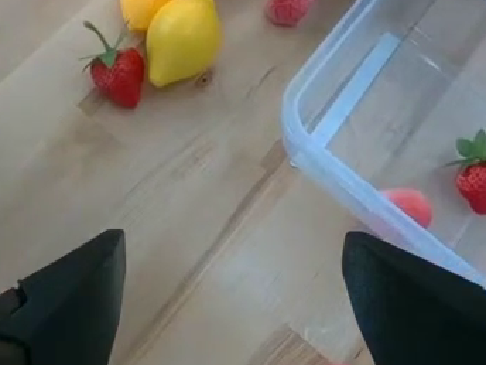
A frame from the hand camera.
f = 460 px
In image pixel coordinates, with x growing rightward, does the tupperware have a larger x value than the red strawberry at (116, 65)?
yes
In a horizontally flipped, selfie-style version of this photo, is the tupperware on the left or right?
left
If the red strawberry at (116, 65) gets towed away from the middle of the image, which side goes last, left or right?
right
